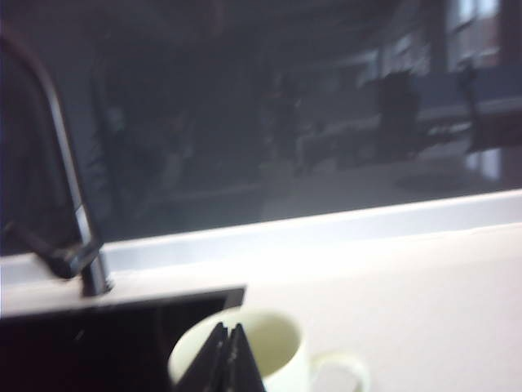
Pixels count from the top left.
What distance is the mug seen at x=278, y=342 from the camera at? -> 27.3 cm
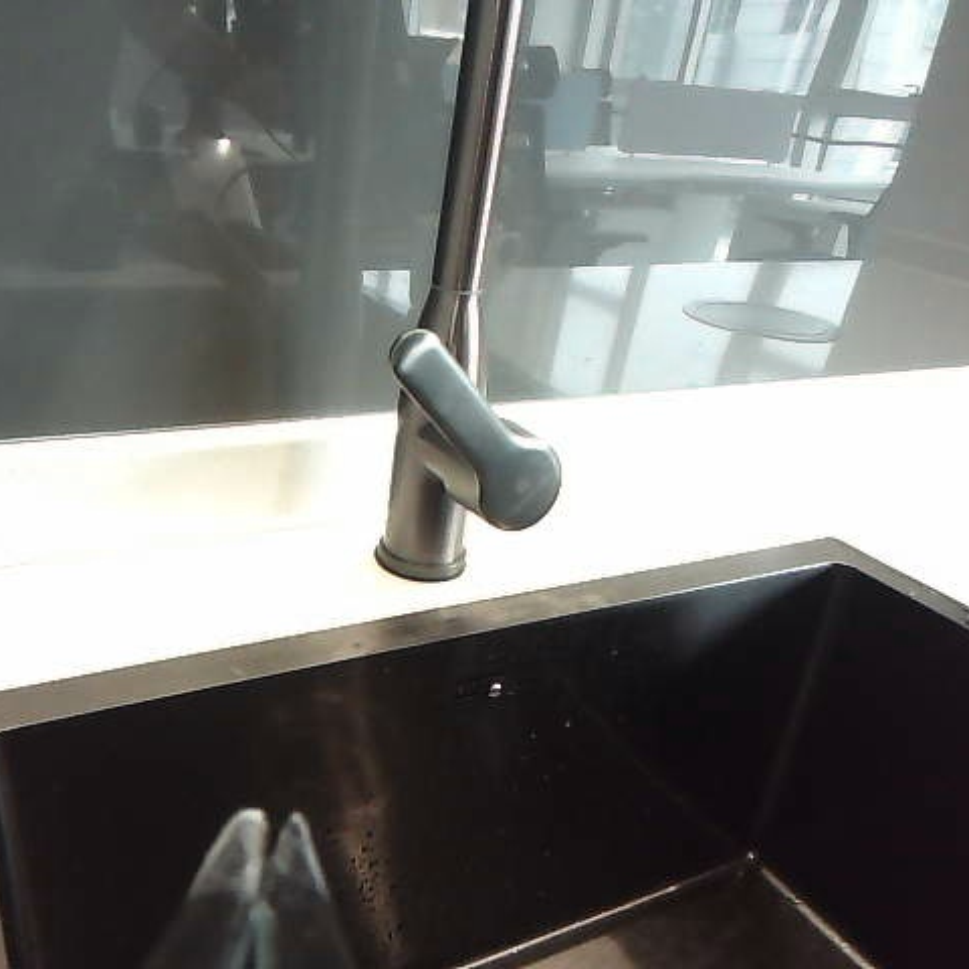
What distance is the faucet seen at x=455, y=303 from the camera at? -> 41.1 cm
